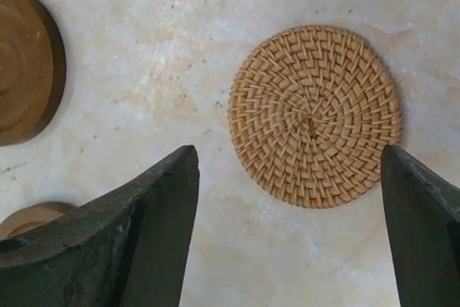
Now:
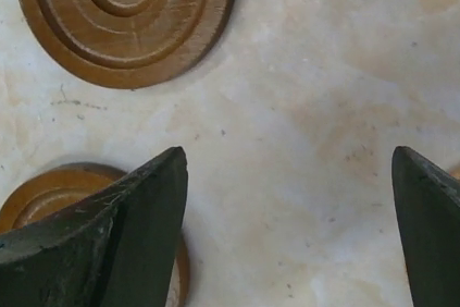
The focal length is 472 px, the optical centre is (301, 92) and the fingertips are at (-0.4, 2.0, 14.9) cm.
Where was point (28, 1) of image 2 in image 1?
out of view
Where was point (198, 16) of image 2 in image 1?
[42, 66]
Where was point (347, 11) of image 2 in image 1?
[125, 11]
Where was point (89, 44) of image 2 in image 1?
out of view
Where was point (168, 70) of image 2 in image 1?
[39, 110]
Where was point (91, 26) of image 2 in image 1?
out of view
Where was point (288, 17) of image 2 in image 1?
[96, 36]
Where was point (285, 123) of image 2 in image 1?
[126, 107]
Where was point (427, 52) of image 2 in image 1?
[183, 6]
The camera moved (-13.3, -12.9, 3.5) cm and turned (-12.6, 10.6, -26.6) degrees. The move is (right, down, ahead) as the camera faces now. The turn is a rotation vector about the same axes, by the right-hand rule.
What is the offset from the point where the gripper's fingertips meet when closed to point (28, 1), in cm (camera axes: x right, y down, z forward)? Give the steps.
In image 1: out of view, so can't triangulate
Depth by eye ~ 22.9 cm
Right of the camera ~ -13.4 cm
Down from the camera ~ -4.5 cm
Offset = (right, down, depth) - fingertips = (-13.4, -4.5, 22.9) - (-0.4, 2.0, 14.9) = (-13.0, -6.5, 8.0) cm
If I closed now, would that point be between the fingertips? no
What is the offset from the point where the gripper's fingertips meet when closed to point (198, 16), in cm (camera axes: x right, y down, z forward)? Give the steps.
In image 1: (42, 66)
Lens distortion: small
With the camera's turn undone = (42, 66) rotated by (12.6, -10.6, 26.6) degrees = (-32, -211)
Parallax in x = -32 - 198 = -230 px
Pixels from centre = -32 - 301 = -333 px
Depth = (focal length * move right - pixels from centre * move ahead) / parallax = (472 * (-13.3) - (-333) * 3.5) / (-230) = (-6277.6 - (-1165.5)) / (-230) = -5112.1 / (-230) = 22.2 cm
Right of the camera = (x - centre x) * depth / focal length = (198 - 301) * 22.2 / 472 = -4.8 cm
Down from the camera = (y - centre y) * depth / focal length = (16 - 92) * 22.2 / 472 = -3.6 cm
Offset = (right, down, depth) - fingertips = (-4.8, -3.6, 22.2) - (-0.4, 2.0, 14.9) = (-4.4, -5.6, 7.3) cm
If I closed now, would that point be between the fingertips? no
